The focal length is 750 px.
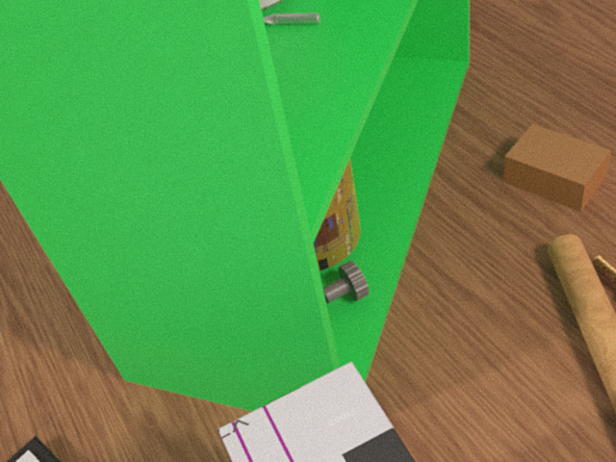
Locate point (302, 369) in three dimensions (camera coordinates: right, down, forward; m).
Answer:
(-0.003, 0.082, 0.450)

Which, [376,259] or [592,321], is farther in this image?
[376,259]

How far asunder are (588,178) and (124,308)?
0.358 meters

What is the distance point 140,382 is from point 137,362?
3.1 cm

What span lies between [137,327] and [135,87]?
20.9 centimetres

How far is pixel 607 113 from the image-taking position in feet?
2.189

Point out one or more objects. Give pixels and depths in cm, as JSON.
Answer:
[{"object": "bolt", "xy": [347, 284], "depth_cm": 54.6}, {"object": "block", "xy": [556, 166], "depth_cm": 59.1}]

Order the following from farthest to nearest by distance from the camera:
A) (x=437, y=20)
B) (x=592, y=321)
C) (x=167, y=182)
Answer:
(x=437, y=20) → (x=592, y=321) → (x=167, y=182)

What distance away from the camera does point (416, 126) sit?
0.681 m

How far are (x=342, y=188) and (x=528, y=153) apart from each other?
17.2 cm

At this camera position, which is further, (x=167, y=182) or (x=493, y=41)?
(x=493, y=41)

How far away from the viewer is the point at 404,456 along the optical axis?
12.03 inches

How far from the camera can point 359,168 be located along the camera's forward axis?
25.77 inches

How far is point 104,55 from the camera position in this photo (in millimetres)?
308

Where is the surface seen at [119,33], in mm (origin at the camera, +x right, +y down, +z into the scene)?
(-74, -78, 296)

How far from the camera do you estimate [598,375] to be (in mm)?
497

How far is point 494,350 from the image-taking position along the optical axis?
522 millimetres

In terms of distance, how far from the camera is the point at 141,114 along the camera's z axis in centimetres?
32.7
